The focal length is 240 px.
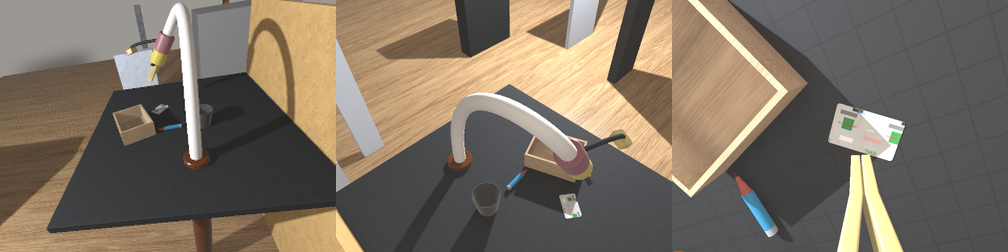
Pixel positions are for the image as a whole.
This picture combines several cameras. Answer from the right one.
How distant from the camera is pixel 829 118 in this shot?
0.977 ft

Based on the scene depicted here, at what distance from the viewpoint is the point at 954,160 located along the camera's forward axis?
11.32 inches

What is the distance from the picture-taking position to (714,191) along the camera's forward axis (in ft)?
1.188

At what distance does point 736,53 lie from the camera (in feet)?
0.950

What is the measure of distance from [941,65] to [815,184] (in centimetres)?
22.0

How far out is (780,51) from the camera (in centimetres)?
28.3

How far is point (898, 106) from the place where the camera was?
11.00 inches

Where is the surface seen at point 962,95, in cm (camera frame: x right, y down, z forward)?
(13.8, -3.4, 26.5)

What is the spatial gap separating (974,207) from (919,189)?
0.237 feet

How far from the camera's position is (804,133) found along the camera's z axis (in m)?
0.309

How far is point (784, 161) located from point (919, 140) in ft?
0.596

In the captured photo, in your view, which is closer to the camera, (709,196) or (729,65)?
(729,65)

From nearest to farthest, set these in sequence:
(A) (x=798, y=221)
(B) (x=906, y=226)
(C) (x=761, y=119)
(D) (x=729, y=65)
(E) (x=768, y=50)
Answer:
(C) (x=761, y=119) < (E) (x=768, y=50) < (D) (x=729, y=65) < (B) (x=906, y=226) < (A) (x=798, y=221)

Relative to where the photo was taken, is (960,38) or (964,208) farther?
(964,208)

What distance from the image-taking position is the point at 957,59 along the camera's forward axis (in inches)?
10.04

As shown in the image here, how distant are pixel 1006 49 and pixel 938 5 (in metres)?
0.084

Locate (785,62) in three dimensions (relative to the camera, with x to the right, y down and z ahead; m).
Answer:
(-0.065, -0.075, 0.277)
